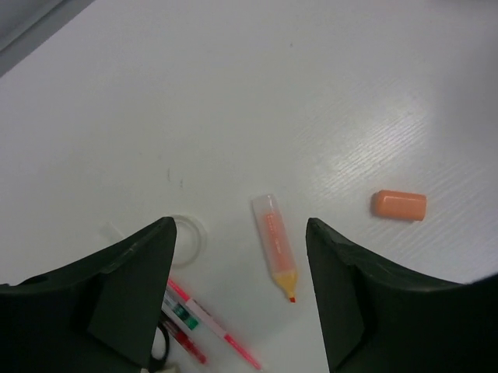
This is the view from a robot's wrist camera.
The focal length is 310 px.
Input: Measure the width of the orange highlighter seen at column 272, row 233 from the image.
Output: approximately 2.4 cm
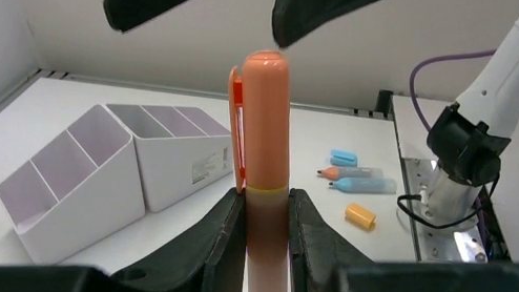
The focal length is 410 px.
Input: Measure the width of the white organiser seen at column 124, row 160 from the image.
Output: approximately 15.1 cm
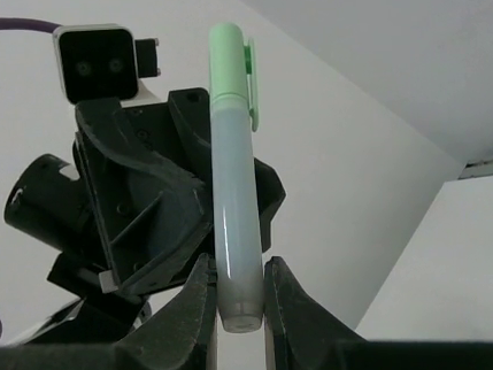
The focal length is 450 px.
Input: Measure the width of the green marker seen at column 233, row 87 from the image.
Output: approximately 1.3 cm
